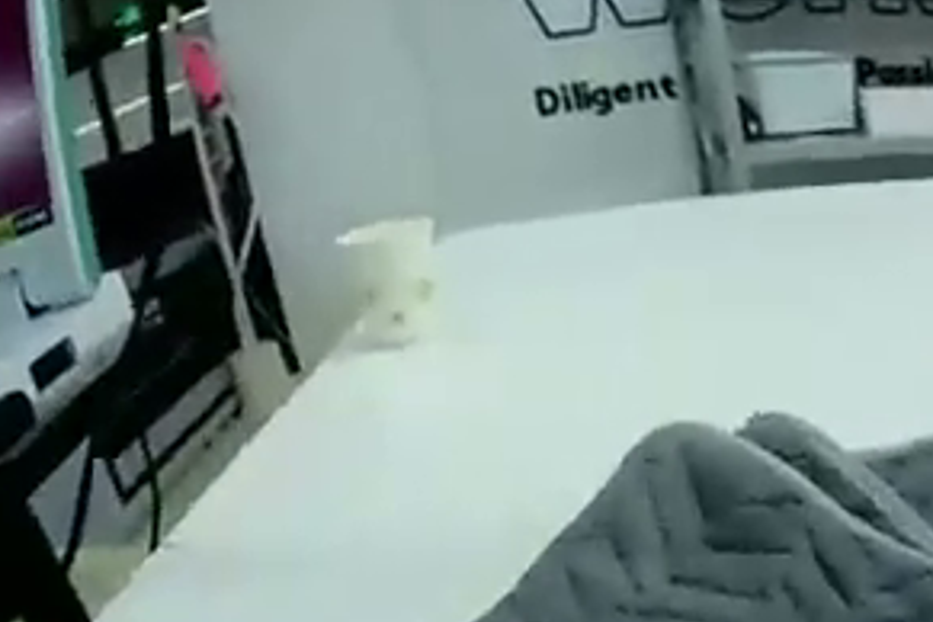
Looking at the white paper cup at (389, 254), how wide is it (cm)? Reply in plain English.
The white paper cup at (389, 254) is roughly 6.0 cm across.
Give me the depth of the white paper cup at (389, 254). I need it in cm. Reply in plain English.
In camera coordinates, the white paper cup at (389, 254) has a depth of 47.0 cm.
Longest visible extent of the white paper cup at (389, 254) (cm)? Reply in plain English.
The longest measurement of the white paper cup at (389, 254) is around 8.8 cm.
